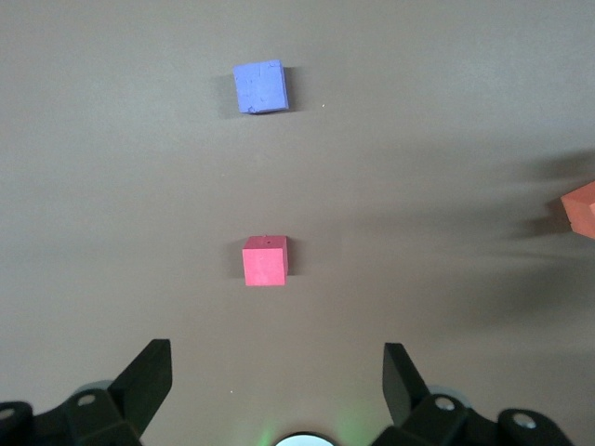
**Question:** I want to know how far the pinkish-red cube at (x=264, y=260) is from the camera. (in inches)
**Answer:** 21.0 in

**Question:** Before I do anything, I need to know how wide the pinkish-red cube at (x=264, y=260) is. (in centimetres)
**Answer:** 6.6 cm

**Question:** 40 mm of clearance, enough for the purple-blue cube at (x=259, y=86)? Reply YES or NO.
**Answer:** NO

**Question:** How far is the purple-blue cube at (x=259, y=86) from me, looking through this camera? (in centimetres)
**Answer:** 46.1 cm

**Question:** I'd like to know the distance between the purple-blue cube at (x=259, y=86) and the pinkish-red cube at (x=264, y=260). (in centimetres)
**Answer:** 24.0 cm

